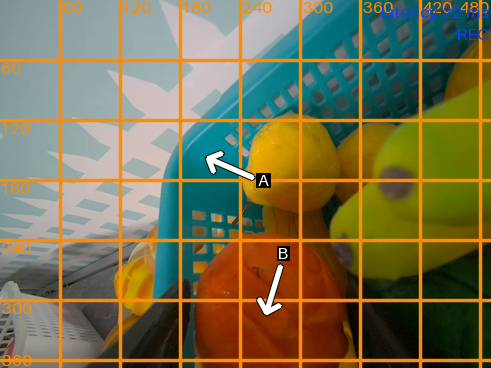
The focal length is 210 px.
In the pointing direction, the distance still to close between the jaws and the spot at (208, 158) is eight centimetres.
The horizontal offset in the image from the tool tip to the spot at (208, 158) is four centimetres left.
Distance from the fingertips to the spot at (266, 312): two centimetres.
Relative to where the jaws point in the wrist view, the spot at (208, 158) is three centimetres up.
